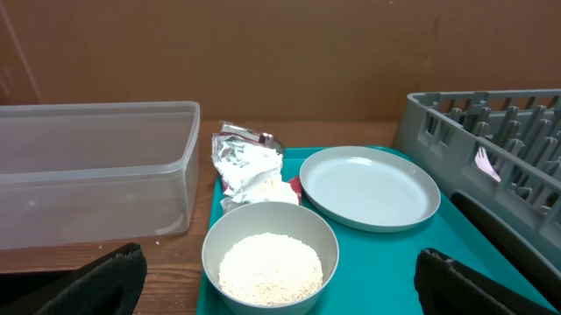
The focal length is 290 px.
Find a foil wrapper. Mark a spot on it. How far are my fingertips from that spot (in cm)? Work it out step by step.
Where the fingertips would meet: at (279, 259), depth ~ 9.5 cm
Foil wrapper: at (248, 150), depth ~ 39.0 cm
Ahead = object depth - fingertip depth = 39.0 - 9.5 = 29.5 cm
Right of the fingertips ~ -4.5 cm
Down from the fingertips ~ -4.5 cm
Distance = sqrt(ahead**2 + right**2 + down**2) = sqrt(29.5**2 + (-4.5)**2 + (-4.5)**2) = 30.2 cm
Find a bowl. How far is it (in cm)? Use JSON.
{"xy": [277, 218], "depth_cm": 30.3}
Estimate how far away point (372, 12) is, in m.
0.531
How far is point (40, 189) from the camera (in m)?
0.251
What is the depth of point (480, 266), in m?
0.296
